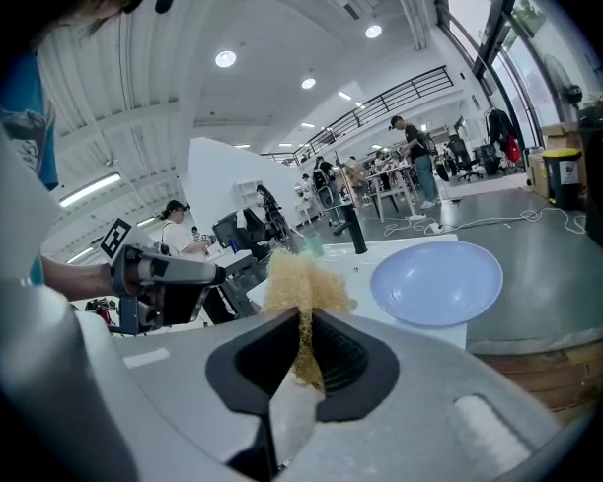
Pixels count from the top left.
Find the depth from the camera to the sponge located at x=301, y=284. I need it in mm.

109

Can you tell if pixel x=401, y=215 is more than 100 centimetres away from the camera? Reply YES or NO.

YES

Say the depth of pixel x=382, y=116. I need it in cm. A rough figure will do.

388

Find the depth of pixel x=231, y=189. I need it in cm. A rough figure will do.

363

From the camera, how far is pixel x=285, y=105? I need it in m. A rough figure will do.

5.10

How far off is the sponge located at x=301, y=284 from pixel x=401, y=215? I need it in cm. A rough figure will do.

250

